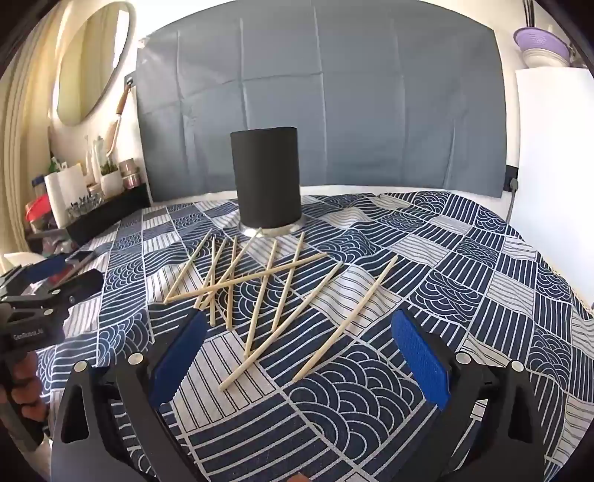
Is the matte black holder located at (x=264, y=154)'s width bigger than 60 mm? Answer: Yes
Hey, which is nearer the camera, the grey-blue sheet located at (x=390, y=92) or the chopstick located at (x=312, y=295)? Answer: The chopstick
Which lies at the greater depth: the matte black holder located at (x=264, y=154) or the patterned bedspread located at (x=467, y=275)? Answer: The matte black holder
